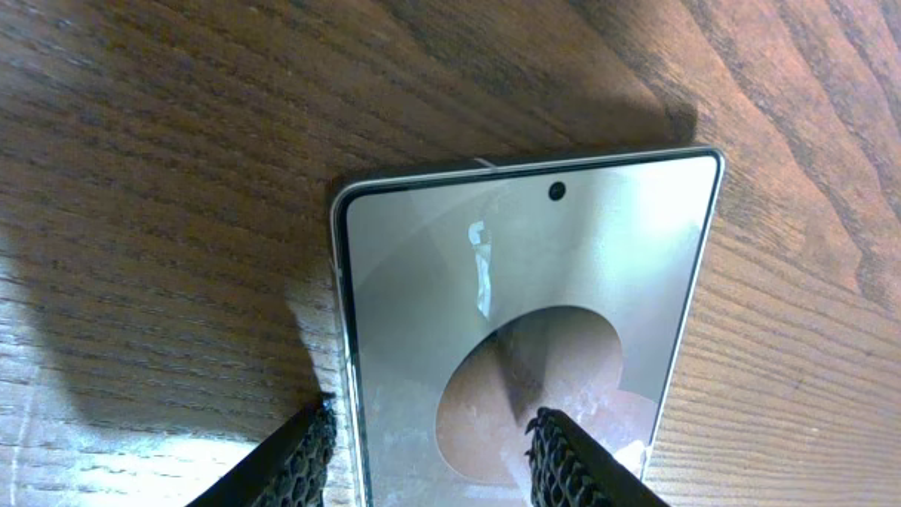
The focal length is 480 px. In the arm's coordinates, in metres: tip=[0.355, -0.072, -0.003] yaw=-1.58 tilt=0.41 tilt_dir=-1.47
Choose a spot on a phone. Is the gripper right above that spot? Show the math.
Phone: at (517, 264)
Going straight down, the gripper lands at: (421, 430)
Offset right in the image ≈ 0.019 m
Offset up in the image ≈ 0.034 m
Image right, in the arm's axes = (cos(yaw), sin(yaw)) = (cos(-1.58), sin(-1.58)) = (-0.009, -1.000)
Image up, in the arm's axes = (-sin(yaw), cos(yaw)) = (1.000, -0.009)
Move = offset right × image right + offset up × image up = 0.019 × (-0.009, -1.000) + 0.034 × (1.000, -0.009) = (0.034, -0.019) m
Target = tip + move = (0.355, -0.072) + (0.034, -0.019) = (0.389, -0.091) m
Length of the move = √(0.034² + (-0.019)²) = 0.039 m
Lined up (within 0.02 m)? 0.039 ≥ 0.02, so no
